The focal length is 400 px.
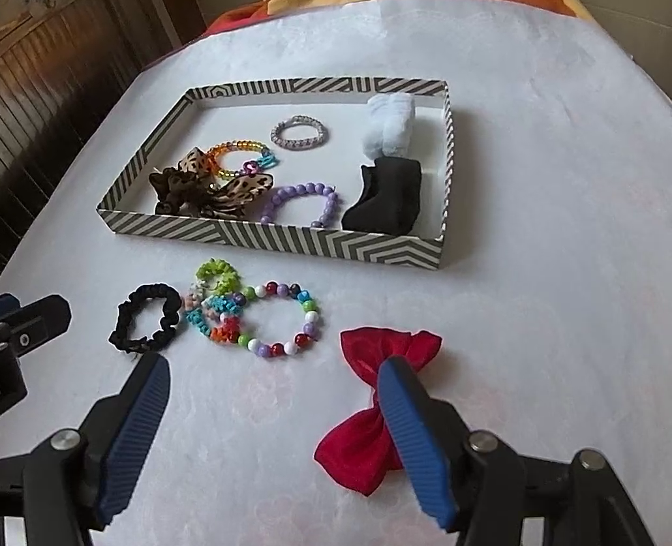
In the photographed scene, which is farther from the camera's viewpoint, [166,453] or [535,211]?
[535,211]

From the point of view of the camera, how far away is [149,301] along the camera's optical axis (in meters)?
0.31

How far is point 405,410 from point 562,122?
1.397 ft

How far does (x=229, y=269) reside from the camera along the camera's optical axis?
318 mm

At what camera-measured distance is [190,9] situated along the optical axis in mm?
762

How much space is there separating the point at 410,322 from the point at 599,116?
1.192 ft

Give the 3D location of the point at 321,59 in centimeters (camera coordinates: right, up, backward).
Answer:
(-1.0, 27.7, -47.0)

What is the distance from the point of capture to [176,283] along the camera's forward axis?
1.056 feet

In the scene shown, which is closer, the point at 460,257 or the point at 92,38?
the point at 460,257

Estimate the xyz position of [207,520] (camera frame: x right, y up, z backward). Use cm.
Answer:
(-7.5, -16.1, -21.1)

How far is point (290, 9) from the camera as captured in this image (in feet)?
1.67

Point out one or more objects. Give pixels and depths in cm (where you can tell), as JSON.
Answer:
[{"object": "black scrunchie", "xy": [145, 322], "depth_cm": 30.3}, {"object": "red bow", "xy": [374, 416]}, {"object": "multicolour bead bracelet", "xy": [284, 319]}, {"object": "striped tray", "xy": [268, 239], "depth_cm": 31.5}]

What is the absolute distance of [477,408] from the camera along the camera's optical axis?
0.781ft

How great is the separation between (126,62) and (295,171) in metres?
0.58

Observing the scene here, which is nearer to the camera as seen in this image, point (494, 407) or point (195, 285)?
point (494, 407)

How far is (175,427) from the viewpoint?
0.25m

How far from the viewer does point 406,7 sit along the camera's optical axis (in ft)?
1.50

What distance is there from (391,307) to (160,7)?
0.85 m
